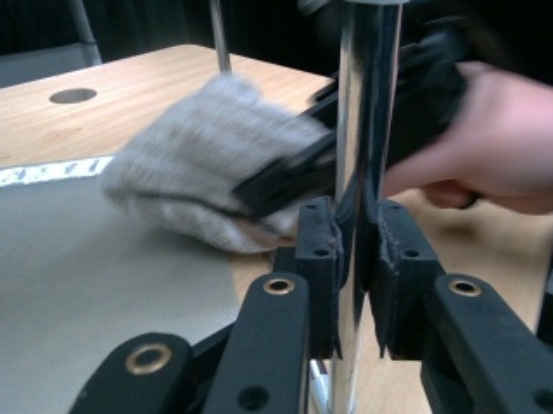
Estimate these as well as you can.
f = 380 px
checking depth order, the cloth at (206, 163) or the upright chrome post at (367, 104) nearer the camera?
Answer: the upright chrome post
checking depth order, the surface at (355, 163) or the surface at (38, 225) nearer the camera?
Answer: the surface at (355, 163)
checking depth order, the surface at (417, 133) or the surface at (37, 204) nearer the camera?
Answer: the surface at (417, 133)
